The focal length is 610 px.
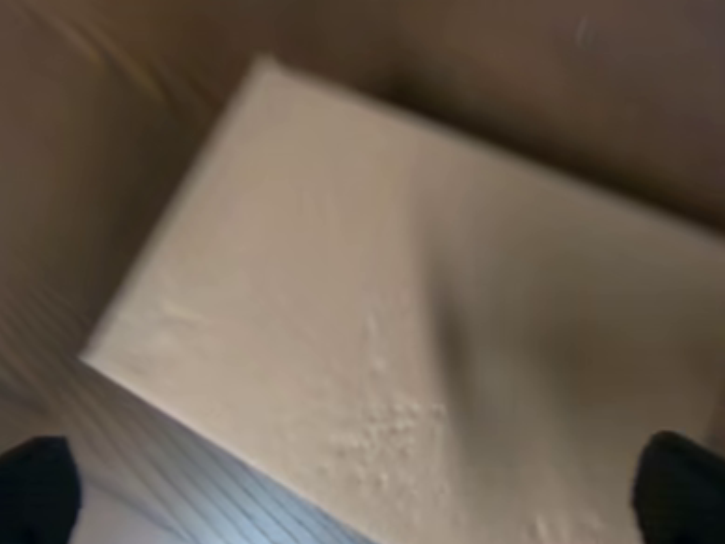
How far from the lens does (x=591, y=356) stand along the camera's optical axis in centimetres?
19.0

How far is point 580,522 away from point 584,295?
0.068 m

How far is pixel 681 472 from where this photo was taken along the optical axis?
3.27 inches

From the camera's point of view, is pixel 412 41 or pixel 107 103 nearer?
pixel 412 41

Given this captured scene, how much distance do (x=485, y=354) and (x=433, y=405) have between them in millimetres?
23

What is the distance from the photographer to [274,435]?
201 mm

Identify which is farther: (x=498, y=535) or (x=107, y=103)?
(x=107, y=103)

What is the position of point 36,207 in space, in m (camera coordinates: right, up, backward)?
(-0.200, 0.039, -0.365)

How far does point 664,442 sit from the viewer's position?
0.291 ft

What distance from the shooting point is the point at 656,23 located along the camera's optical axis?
1.041 ft

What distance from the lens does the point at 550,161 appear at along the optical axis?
0.311 meters

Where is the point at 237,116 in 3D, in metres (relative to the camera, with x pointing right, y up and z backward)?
(-0.048, 0.060, -0.232)

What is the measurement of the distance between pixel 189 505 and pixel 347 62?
25.5 cm

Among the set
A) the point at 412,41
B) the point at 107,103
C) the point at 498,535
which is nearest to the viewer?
the point at 498,535

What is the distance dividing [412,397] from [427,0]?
0.816 ft

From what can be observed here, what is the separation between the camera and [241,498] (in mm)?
302

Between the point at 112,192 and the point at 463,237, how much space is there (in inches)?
9.46

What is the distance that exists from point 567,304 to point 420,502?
0.254 feet

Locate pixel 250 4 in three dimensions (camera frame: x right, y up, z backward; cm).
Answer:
(-6.9, 16.6, -36.9)

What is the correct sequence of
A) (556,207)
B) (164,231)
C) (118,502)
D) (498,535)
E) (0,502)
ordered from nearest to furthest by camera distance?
(0,502) < (498,535) < (556,207) < (164,231) < (118,502)

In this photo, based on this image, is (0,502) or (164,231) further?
(164,231)

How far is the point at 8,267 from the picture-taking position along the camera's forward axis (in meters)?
0.359

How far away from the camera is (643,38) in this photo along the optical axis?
31.7cm
